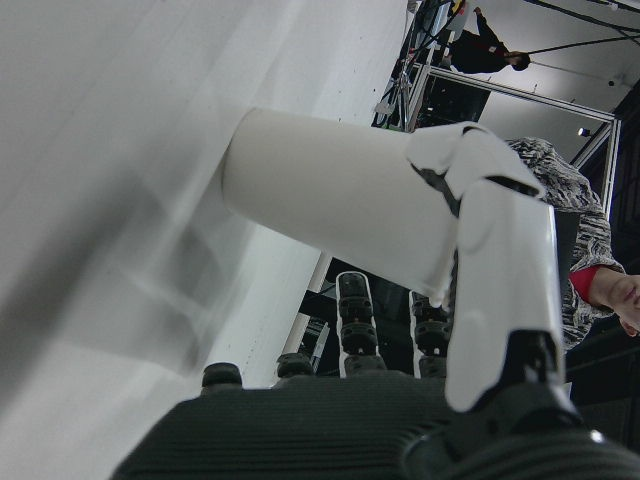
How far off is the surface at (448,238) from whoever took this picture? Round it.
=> 15 cm.
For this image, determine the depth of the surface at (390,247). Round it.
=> 17 cm.
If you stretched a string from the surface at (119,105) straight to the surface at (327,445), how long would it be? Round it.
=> 10 cm.
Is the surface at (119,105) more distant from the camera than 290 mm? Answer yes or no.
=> No.
